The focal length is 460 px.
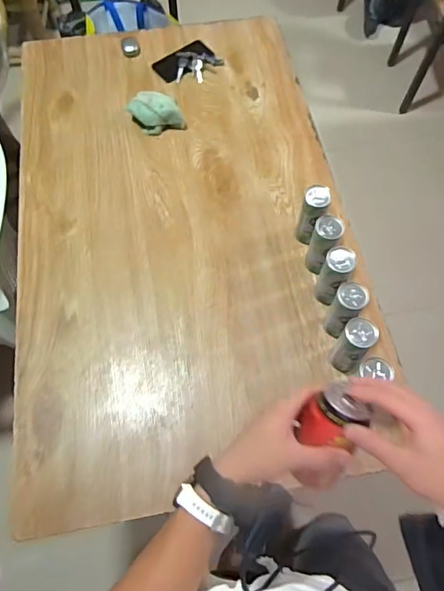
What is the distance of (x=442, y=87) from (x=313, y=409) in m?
2.322

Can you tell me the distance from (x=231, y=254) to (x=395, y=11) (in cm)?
207.9

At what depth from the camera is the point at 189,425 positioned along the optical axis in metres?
0.798

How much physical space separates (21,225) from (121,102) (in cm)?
40.4

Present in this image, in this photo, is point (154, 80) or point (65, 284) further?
point (154, 80)

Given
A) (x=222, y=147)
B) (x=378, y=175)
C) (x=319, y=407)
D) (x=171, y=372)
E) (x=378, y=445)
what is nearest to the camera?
(x=378, y=445)

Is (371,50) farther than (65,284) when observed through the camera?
Yes

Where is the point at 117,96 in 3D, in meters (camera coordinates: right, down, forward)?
(-0.260, -0.496, 1.126)

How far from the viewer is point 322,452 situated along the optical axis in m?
0.461

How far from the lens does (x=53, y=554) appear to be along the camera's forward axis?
1.423 meters

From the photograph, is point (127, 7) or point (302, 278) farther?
point (127, 7)

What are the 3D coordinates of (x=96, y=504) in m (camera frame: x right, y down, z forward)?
(-0.202, 0.334, 0.735)

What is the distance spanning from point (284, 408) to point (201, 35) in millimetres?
1086

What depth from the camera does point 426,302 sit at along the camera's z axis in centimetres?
209.5

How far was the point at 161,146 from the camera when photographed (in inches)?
41.45

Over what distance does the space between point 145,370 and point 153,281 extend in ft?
0.603

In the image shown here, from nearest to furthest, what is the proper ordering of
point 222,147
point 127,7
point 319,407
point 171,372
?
point 319,407, point 171,372, point 222,147, point 127,7

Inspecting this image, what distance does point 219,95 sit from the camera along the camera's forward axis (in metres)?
1.125

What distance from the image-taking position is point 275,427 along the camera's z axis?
472mm

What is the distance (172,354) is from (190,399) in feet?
0.293

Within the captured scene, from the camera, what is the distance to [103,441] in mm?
774

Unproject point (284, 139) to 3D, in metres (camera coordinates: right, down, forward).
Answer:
(0.146, -0.367, 1.066)

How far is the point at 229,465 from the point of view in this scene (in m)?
0.463
